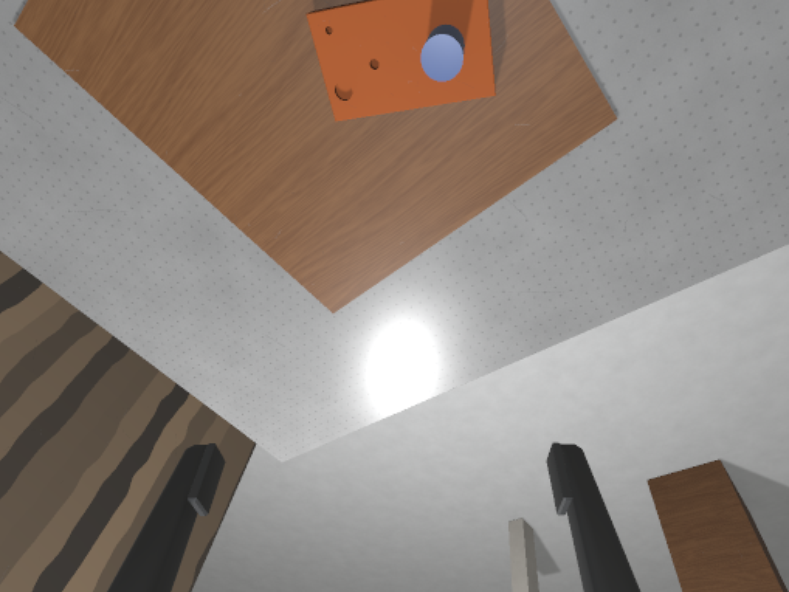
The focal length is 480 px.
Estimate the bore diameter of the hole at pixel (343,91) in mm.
12 mm
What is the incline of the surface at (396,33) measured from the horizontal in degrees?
0 degrees
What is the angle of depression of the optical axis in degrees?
54 degrees
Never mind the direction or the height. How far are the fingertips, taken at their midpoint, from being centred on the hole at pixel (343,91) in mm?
70 mm
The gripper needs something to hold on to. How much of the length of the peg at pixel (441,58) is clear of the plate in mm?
40 mm
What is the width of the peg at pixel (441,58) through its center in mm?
23 mm
